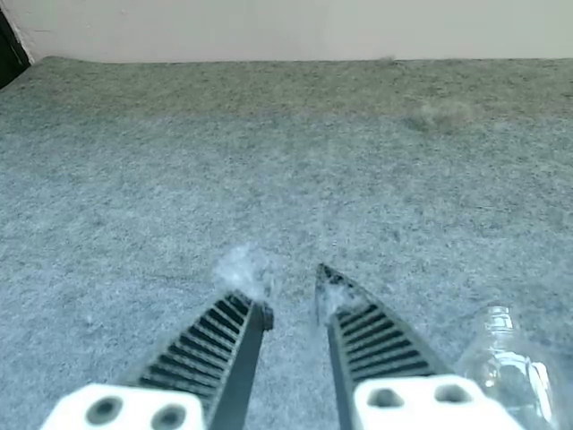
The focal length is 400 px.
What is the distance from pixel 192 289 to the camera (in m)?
0.25

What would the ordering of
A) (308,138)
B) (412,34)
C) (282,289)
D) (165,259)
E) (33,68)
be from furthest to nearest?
(33,68), (412,34), (308,138), (165,259), (282,289)

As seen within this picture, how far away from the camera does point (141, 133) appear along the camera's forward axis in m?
0.38

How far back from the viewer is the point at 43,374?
0.715 feet

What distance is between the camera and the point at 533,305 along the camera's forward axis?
0.21m

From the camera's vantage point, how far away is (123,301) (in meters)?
0.25

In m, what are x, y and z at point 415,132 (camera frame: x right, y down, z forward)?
(0.105, -0.067, 0.330)

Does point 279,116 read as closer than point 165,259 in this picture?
No

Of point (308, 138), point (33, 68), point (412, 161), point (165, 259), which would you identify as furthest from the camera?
point (33, 68)

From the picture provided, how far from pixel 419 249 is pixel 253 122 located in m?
0.20

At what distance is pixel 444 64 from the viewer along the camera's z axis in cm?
40.2

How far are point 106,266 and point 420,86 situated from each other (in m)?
0.31

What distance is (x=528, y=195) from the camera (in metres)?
0.27

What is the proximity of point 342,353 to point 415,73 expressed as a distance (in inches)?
14.31

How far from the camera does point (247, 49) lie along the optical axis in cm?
45.2

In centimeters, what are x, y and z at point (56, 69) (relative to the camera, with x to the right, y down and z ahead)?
(-28.8, -18.1, 50.8)

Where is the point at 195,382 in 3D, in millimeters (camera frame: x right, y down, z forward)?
(-18, 34, 82)

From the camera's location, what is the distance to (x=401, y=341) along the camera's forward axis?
9.4 cm

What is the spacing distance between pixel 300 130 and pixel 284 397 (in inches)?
8.86

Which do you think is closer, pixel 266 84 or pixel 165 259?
pixel 165 259

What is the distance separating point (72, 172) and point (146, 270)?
14.6 cm

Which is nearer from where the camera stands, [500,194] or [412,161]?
[500,194]

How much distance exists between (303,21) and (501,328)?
345mm
